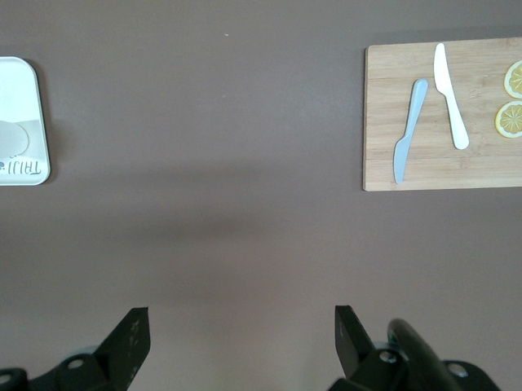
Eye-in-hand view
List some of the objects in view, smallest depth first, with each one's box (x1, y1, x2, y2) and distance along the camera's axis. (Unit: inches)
1. wooden cutting board: [363, 37, 522, 191]; 19.8 in
2. white knife: [434, 43, 469, 150]; 19.9 in
3. light blue knife: [393, 79, 428, 183]; 20.0 in
4. white tray: [0, 57, 51, 186]; 22.3 in

